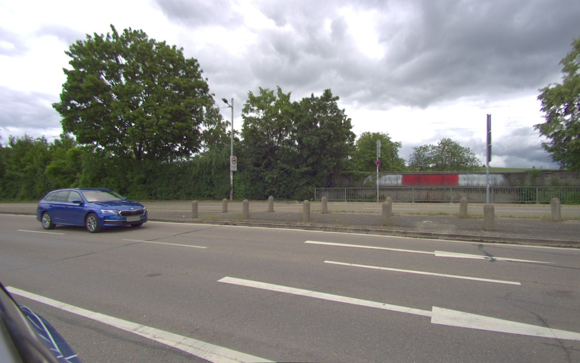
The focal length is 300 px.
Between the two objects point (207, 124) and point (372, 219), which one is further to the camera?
point (207, 124)

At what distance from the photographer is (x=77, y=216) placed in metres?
10.2

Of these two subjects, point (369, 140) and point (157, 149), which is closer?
point (157, 149)

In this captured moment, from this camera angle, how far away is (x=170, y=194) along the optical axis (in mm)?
28295

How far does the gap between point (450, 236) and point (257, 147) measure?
61.2 feet

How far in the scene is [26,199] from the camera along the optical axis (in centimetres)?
3473

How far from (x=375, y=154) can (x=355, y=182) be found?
42.3 ft

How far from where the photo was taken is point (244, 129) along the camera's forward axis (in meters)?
25.1

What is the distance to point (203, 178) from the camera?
26117 millimetres

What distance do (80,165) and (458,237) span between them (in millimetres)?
37787

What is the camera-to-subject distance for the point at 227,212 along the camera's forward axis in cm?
1548

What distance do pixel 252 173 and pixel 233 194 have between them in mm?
2686

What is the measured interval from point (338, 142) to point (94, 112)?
19.8 m

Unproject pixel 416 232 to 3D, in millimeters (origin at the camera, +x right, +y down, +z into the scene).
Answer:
(3563, 1386, 8216)

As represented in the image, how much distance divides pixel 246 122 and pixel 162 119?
6.98 m

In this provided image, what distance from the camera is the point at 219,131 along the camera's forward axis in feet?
90.6

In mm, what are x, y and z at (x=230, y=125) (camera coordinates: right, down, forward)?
(-5242, -5133, 28933)

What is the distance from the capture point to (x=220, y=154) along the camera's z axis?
88.3 feet

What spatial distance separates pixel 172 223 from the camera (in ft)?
39.8

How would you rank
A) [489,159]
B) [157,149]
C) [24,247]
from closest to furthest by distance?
[24,247] < [489,159] < [157,149]

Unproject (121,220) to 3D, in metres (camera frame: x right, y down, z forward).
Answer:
(-5.56, 1.34, 10.23)

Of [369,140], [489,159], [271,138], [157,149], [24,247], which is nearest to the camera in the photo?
[24,247]
